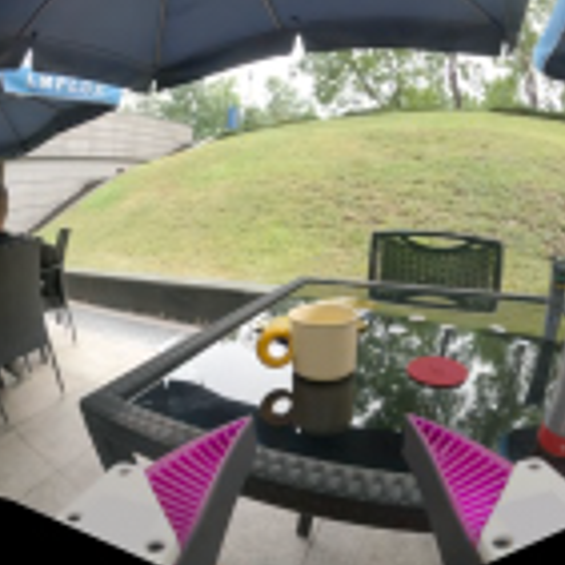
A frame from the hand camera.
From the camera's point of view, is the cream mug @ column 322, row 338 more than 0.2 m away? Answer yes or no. yes
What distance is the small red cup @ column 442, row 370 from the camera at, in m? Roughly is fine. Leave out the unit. 0.4
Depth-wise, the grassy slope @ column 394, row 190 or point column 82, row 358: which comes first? point column 82, row 358
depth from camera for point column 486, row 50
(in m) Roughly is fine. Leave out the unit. 1.3
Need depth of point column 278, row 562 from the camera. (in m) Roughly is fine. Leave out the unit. 0.8
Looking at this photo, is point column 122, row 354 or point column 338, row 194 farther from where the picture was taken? point column 338, row 194
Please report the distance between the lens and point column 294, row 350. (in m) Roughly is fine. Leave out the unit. 0.4
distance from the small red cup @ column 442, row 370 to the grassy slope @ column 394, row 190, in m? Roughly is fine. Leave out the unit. 3.5
